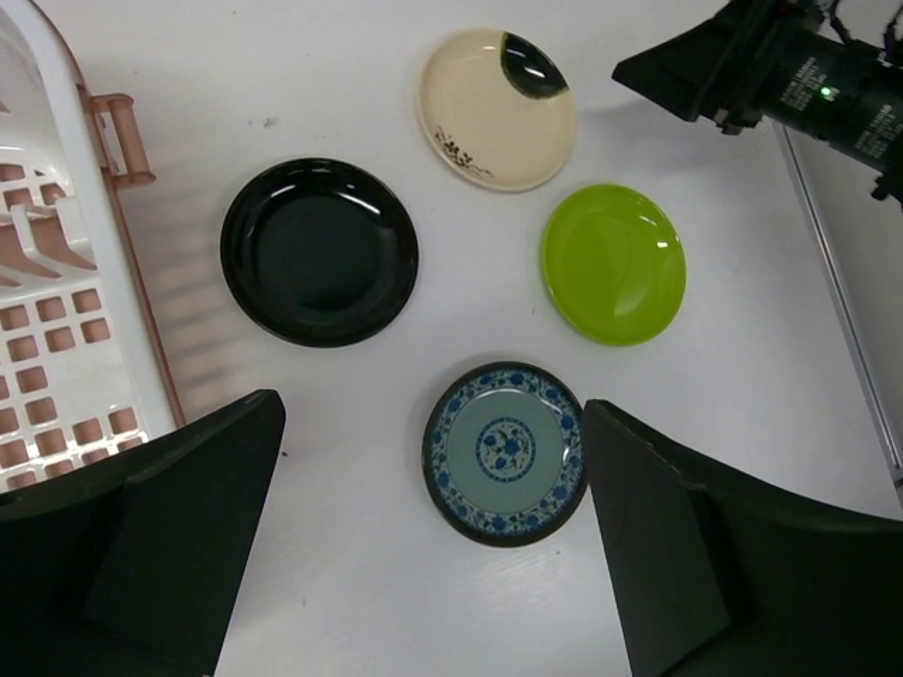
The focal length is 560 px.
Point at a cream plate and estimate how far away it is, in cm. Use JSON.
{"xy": [497, 109], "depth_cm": 50.6}
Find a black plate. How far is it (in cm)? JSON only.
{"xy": [318, 246], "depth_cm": 43.5}
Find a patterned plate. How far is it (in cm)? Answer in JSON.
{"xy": [502, 457], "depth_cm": 46.5}
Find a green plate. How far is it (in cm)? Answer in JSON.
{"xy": [613, 253], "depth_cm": 51.7}
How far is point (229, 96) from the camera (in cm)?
43.8
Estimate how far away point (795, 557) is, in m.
0.056
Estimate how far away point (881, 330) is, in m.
0.621
